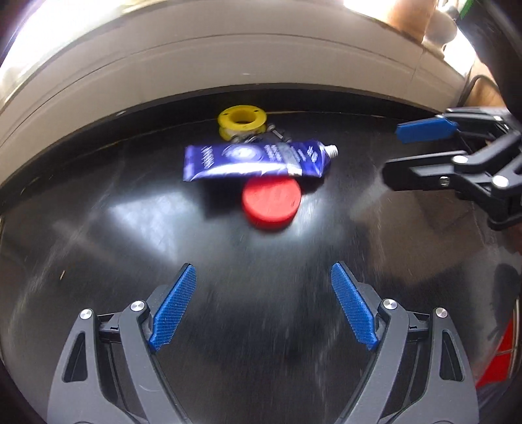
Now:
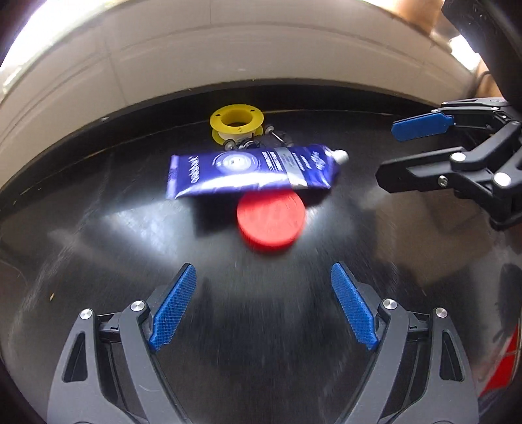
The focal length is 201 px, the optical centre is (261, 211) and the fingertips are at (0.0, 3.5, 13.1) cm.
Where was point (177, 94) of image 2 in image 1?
[191, 94]
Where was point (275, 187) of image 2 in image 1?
[275, 174]
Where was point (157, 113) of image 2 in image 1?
[170, 110]
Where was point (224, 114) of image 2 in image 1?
[232, 114]
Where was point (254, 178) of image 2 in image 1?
[257, 167]
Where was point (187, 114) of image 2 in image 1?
[197, 112]
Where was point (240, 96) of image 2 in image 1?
[246, 98]
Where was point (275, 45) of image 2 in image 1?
[278, 53]
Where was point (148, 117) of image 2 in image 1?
[161, 114]
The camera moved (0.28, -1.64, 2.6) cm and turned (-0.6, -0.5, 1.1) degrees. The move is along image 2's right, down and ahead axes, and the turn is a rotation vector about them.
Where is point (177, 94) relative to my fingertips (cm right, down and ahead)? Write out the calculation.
In image 1: (191, 94)
Lens distortion: too large to triangulate
Estimated depth ~ 18.9 cm
Right of the camera ~ -9.8 cm
Down from the camera ~ -13.7 cm
From the fingertips = (right, down, depth) - fingertips = (-9.8, -13.7, 18.9) - (0.0, 3.5, 13.1) = (-9.8, -17.2, 5.8) cm
If I closed now, would that point be between the fingertips? no
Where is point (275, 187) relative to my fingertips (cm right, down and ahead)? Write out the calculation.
In image 1: (275, 174)
Lens distortion: too large to triangulate
Estimated depth ~ 14.0 cm
Right of the camera = (x - centre x) * depth / focal length = (275 - 261) * 14.0 / 201 = 1.0 cm
Down from the camera = (y - centre y) * depth / focal length = (187 - 211) * 14.0 / 201 = -1.7 cm
From the fingertips = (right, down, depth) - fingertips = (1.0, -1.7, 14.0) - (0.0, 3.5, 13.1) = (1.0, -5.2, 0.9) cm
If I closed now, would that point be between the fingertips? no
